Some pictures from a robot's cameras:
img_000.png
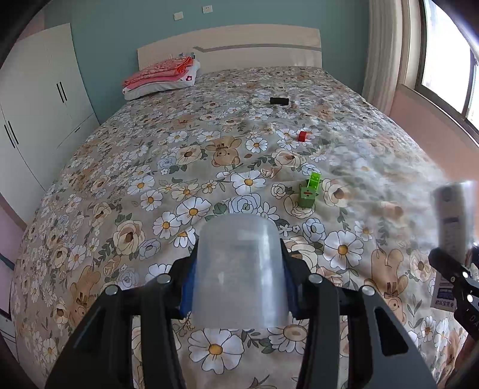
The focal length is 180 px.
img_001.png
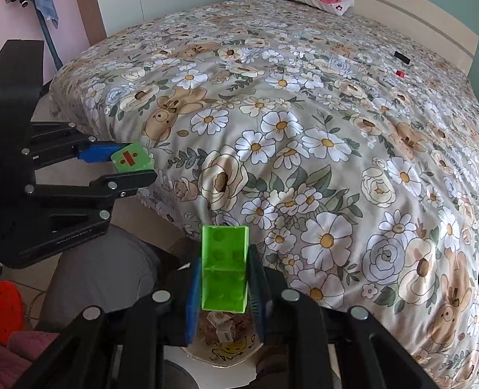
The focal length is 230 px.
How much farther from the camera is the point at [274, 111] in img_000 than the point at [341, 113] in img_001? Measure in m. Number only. 0.286
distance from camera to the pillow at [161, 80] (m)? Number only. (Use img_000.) 1.091
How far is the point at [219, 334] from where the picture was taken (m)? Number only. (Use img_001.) 0.572
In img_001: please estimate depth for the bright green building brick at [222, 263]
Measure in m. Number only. 0.110
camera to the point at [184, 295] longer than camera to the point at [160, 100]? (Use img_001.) no
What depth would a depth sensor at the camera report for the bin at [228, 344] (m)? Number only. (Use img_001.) 0.519
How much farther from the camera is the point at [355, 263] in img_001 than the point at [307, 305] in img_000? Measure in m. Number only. 0.196
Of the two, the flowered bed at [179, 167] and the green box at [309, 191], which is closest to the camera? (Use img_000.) green box
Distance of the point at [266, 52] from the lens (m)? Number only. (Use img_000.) 1.260
